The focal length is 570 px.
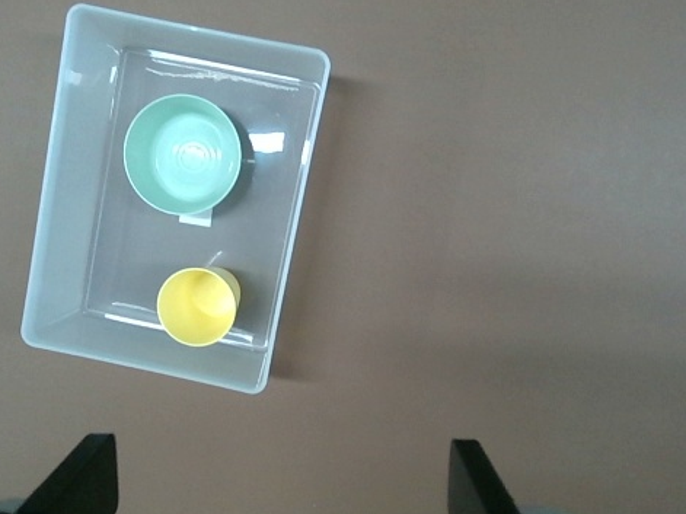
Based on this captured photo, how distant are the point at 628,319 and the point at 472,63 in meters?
0.33

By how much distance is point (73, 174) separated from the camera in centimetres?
55.3

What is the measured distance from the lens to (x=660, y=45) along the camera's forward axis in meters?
0.60

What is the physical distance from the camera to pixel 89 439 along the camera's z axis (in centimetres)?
13.8

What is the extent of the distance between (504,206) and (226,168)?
302 millimetres

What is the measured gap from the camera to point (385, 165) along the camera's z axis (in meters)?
0.61

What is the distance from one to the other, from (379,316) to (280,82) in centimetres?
27.5

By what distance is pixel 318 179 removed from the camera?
2.003 feet

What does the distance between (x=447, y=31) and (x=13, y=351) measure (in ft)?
1.96

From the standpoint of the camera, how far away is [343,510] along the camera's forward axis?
64.9cm

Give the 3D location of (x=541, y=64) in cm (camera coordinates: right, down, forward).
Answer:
(20.7, -20.1, 59.7)

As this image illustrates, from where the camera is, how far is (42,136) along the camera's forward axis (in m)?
0.61

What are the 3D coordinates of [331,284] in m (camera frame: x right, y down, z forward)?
(-0.013, 0.030, 0.622)

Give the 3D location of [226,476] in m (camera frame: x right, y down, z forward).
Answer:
(-0.135, 0.254, 0.645)

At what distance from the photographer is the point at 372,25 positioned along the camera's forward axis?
59.3 centimetres

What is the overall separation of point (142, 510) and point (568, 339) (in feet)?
1.73

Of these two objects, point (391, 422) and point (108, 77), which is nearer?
point (108, 77)

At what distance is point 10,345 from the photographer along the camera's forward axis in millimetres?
629

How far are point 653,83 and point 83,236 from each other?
0.63 meters

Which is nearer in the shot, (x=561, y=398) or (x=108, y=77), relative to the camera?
(x=108, y=77)

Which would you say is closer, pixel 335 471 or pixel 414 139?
pixel 414 139
